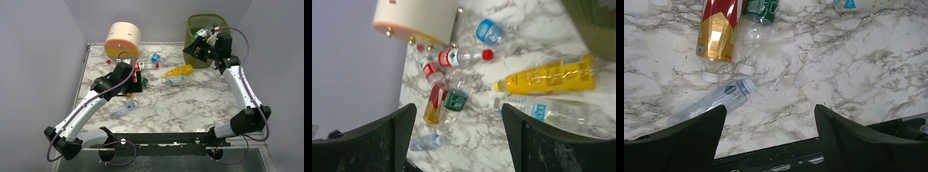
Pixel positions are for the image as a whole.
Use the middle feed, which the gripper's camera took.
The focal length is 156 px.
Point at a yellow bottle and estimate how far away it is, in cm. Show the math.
Pixel: (548, 76)
Opposite edges: (494, 89), (592, 71)
Size in the image = √((592 - 494)² + (89 - 71)²) = 100 px
Real size ≈ 21.3 cm
Depth = focal length × real size / size in the image = 156 × 21.3 / 100 = 33.2 cm
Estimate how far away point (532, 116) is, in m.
0.319
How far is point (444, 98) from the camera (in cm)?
52.0
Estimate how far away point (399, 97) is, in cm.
82.1
